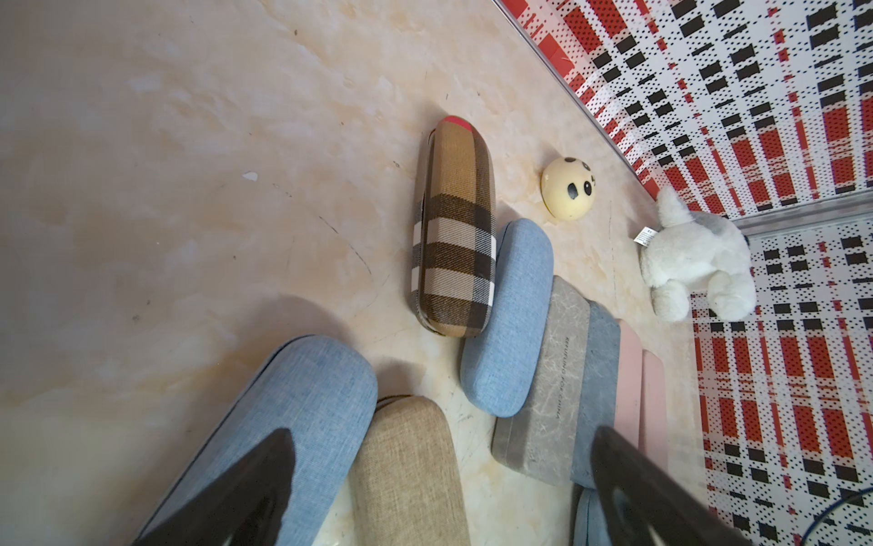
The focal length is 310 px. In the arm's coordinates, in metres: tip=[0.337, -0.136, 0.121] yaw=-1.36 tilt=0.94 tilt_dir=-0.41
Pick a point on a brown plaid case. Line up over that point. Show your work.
Brown plaid case: at (454, 227)
Going straight down, the gripper lands at: (346, 410)
Offset right in the picture ≈ 0.064 m
Offset up in the picture ≈ 0.103 m
Picture right, in the arm's axes = (cos(yaw), sin(yaw)) = (cos(-1.36), sin(-1.36)) = (0.209, -0.978)
Picture up, in the arm's axes = (-sin(yaw), cos(yaw)) = (0.978, 0.209)
Move = offset right · picture right + offset up · picture up = 0.064 · (0.209, -0.978) + 0.103 · (0.978, 0.209) = (0.114, -0.041) m
New position = tip + move = (0.337, -0.136) + (0.114, -0.041) = (0.451, -0.177) m
Distance to move = √(0.114² + (-0.041)²) = 0.121 m
Already lined up (within 0.02 m)? 0.121 ≥ 0.02, so no
